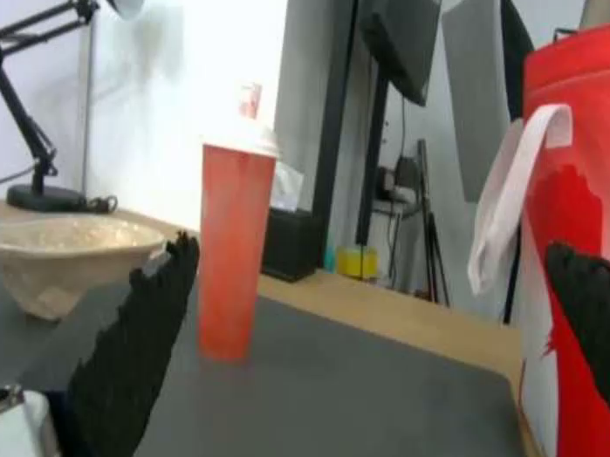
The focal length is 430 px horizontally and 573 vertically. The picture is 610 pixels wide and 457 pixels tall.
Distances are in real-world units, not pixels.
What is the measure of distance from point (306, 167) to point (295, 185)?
32.1 cm

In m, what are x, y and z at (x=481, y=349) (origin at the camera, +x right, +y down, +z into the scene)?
(0.294, 0.151, 0.679)

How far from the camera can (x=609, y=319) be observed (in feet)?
0.31

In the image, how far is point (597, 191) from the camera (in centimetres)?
25.1

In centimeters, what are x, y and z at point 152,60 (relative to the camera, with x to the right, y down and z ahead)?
(-37.1, -30.8, 107.9)

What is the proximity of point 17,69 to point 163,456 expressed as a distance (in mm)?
1170

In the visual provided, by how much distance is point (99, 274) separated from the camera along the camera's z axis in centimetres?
47.5

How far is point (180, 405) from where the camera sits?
386 mm

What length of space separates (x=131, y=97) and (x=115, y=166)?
141 mm

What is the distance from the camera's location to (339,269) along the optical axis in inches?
45.82

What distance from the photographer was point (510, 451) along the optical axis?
39.9cm

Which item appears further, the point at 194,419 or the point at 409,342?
the point at 409,342

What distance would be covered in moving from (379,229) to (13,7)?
140.9 centimetres

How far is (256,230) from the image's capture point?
45.9cm

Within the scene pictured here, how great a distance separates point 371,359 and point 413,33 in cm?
84.2

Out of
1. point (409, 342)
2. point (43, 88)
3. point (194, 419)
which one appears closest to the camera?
point (194, 419)

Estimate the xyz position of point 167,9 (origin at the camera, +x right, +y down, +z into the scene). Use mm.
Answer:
(-327, -393, 1054)

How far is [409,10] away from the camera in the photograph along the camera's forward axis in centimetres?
108.5

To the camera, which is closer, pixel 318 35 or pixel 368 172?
pixel 318 35

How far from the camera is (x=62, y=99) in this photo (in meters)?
1.15

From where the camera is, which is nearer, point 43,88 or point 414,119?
point 43,88

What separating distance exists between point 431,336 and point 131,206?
2.640 feet

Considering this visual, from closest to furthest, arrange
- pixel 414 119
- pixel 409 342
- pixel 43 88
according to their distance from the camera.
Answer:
1. pixel 409 342
2. pixel 43 88
3. pixel 414 119
